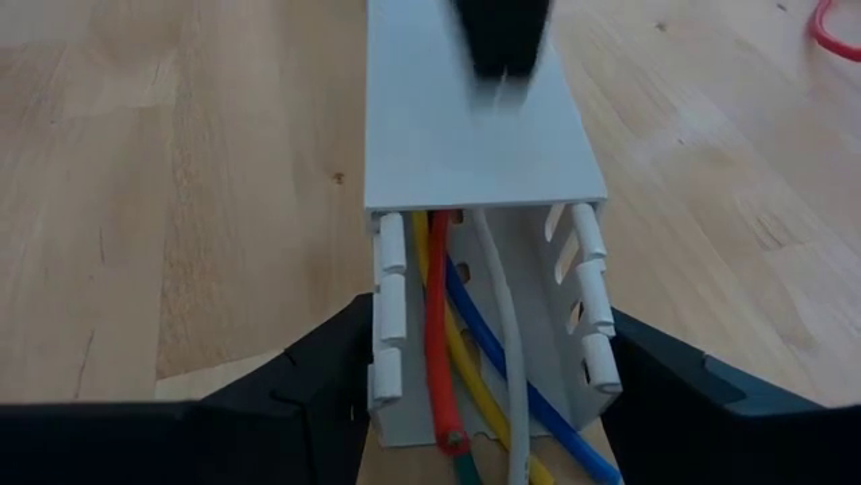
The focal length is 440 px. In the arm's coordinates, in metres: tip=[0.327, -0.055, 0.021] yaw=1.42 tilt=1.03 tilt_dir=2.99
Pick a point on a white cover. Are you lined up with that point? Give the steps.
White cover: pixel (472, 123)
Where the gripper would land if lowered vertically: (476, 328)
Gap right in the picture ≈ -0.001 m
Gap up in the picture ≈ 0.029 m
Picture right, in the arm's axes = (cos(yaw), sin(yaw)) = (cos(1.42), sin(1.42)) = (0.150, 0.989)
Picture up, in the arm's axes = (-sin(yaw), cos(yaw)) = (-0.989, 0.150)
Move = gap right * picture right + gap up * picture up = -0.001 * (0.150, 0.989) + 0.029 * (-0.989, 0.150) = (-0.029, 0.003) m
Target = tip + move = (0.327, -0.055) + (-0.029, 0.003) = (0.298, -0.052) m
Length of the move = sqrt((-0.029)^2 + 0.003^2) = 0.029 m
Lined up (within 0.02 m)? 0.029 >= 0.02, so no
